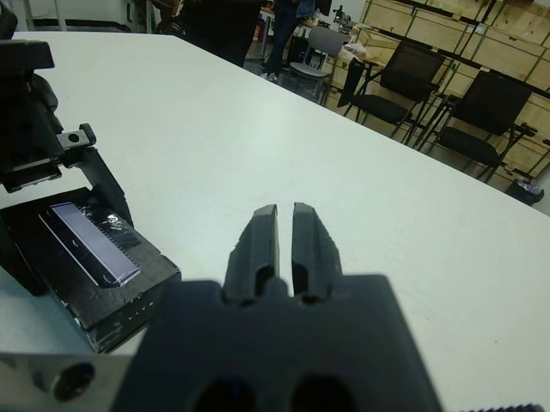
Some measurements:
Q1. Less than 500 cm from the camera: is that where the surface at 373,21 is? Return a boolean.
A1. true

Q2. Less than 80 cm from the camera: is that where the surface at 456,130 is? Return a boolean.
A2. false

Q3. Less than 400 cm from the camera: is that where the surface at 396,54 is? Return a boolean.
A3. true

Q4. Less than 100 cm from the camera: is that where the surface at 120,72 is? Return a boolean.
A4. true

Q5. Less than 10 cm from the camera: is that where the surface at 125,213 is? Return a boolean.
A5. false

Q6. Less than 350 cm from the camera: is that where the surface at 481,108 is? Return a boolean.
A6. true

